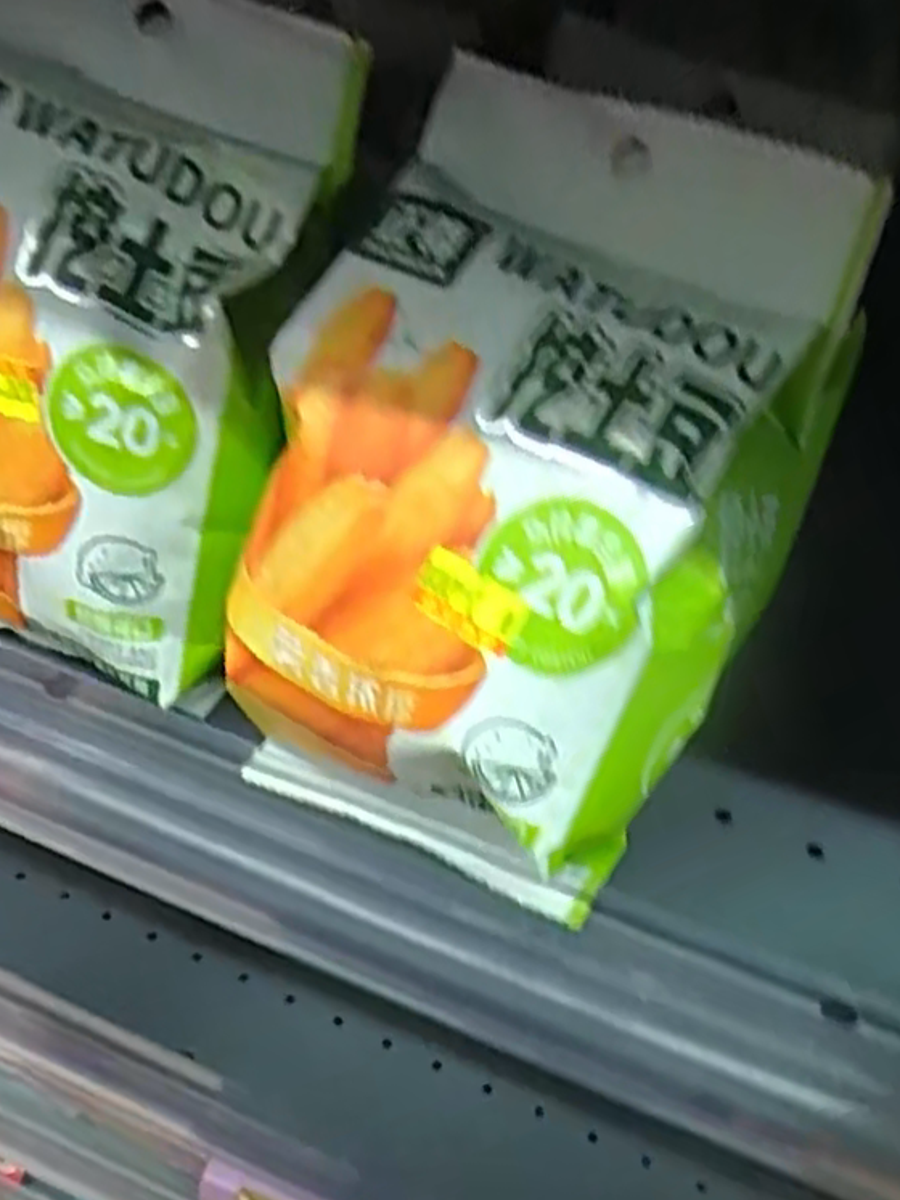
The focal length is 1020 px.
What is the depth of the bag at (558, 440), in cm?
21.6
